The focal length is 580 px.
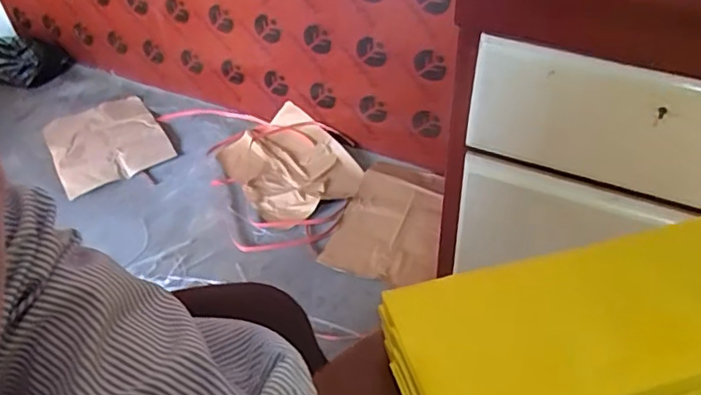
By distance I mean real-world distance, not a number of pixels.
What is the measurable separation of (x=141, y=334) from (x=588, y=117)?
0.43 metres

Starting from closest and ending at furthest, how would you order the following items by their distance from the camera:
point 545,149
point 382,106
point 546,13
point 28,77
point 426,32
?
point 546,13 → point 545,149 → point 426,32 → point 382,106 → point 28,77

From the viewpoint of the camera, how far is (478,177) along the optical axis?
2.088 ft

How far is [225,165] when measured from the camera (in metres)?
1.46

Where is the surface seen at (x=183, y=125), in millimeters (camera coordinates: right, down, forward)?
(-446, -191, 1558)

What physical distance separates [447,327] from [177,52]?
1354 mm

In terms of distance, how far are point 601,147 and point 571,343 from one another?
24.9cm

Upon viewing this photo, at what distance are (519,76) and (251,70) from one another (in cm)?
102.2

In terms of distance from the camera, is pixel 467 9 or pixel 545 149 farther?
pixel 545 149

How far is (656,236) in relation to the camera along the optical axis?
1.430 ft

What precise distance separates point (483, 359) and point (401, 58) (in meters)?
0.92

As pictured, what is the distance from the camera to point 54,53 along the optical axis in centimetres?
174.8

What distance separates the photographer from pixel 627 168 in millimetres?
552

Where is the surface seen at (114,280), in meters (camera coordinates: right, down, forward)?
(-0.139, 0.049, 0.344)

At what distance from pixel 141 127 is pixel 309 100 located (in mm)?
475

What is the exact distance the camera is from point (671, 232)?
0.44 metres

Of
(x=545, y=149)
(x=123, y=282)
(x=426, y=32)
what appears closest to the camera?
(x=123, y=282)

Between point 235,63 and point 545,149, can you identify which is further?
point 235,63

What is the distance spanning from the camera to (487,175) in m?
0.63

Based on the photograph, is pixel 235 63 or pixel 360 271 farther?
pixel 235 63

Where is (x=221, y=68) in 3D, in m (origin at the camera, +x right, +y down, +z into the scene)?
(-0.330, -0.332, 1.497)

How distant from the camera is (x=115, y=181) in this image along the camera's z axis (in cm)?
139.1

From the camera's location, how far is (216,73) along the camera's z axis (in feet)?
4.99
